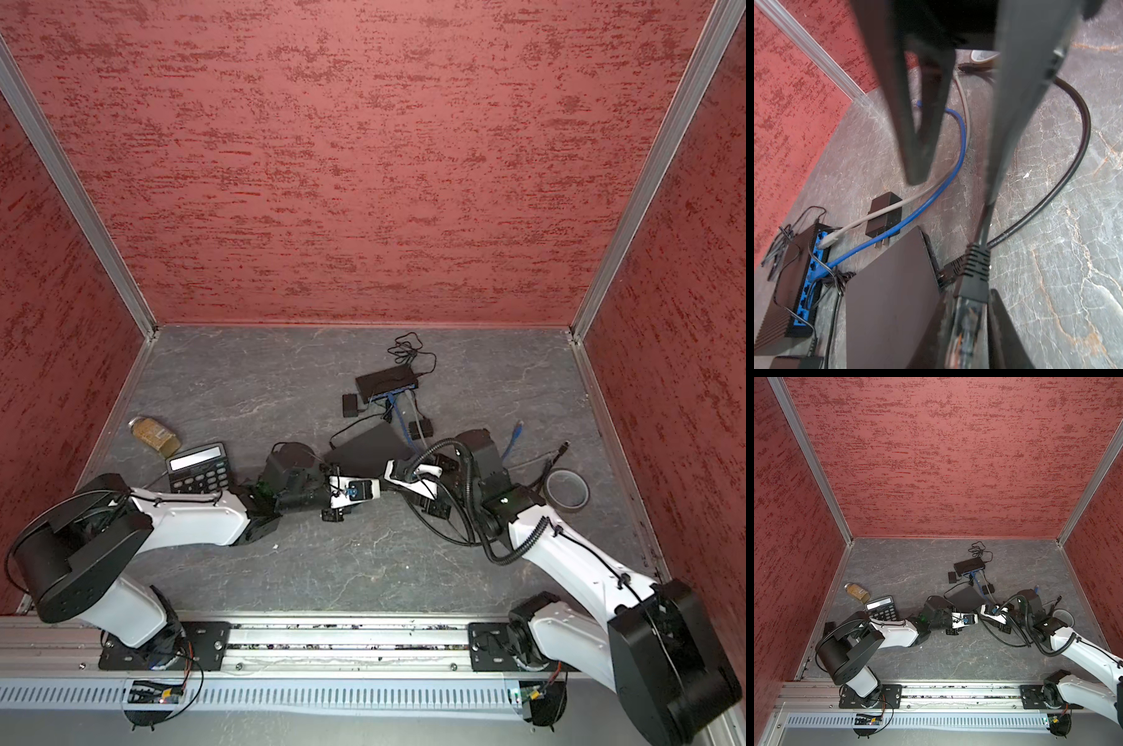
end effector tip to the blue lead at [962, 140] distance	23.0 cm
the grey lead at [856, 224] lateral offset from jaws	Left 15.8 cm
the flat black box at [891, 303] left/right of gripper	Left
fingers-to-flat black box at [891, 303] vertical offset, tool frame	Down 9.1 cm
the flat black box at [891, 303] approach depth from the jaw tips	6.4 cm
